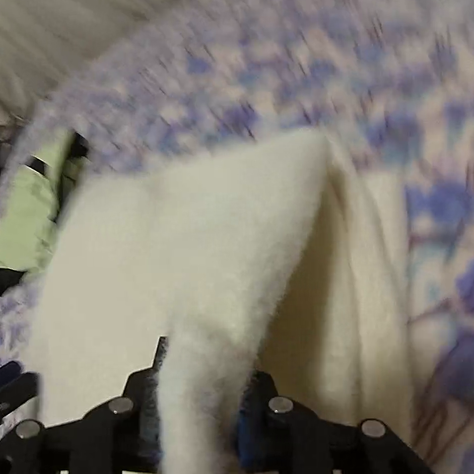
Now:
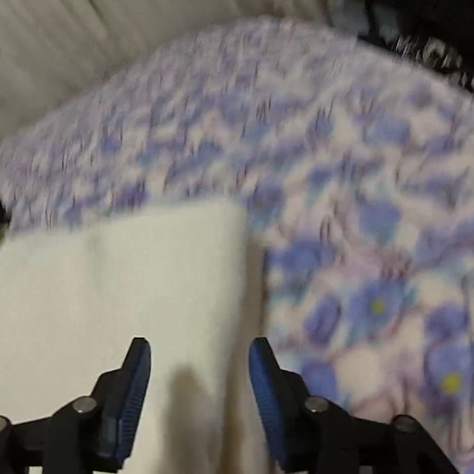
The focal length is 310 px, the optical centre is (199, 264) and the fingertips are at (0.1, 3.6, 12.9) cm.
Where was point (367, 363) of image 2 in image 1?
out of view
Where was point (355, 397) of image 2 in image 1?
out of view
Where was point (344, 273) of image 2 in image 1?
out of view
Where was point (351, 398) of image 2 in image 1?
out of view
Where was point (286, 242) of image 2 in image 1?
[431, 184]
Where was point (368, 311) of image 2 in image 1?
out of view
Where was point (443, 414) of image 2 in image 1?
out of view
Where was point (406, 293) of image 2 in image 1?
out of view
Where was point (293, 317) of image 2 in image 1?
[446, 274]
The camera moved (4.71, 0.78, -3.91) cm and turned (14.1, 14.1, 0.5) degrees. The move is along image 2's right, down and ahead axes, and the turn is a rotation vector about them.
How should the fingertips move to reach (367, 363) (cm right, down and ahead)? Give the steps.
Match in image 1: out of view, so can't triangulate
Estimated depth ≈ 16.2 cm
Right of the camera ≈ 10.3 cm
Down from the camera ≈ 6.1 cm
From the fingertips = (right, down, depth) - fingertips = (10.3, 6.1, 16.2) - (0.1, 3.6, 12.9) = (10.2, 2.5, 3.3) cm
Is that point where the fingertips would close? no
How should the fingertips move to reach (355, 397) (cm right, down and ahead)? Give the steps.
Match in image 1: out of view, so can't triangulate
Estimated depth ≈ 15.4 cm
Right of the camera ≈ 9.3 cm
Down from the camera ≈ 7.9 cm
From the fingertips = (right, down, depth) - fingertips = (9.3, 7.9, 15.4) - (0.1, 3.6, 12.9) = (9.2, 4.3, 2.5) cm
Is that point where the fingertips would close? no
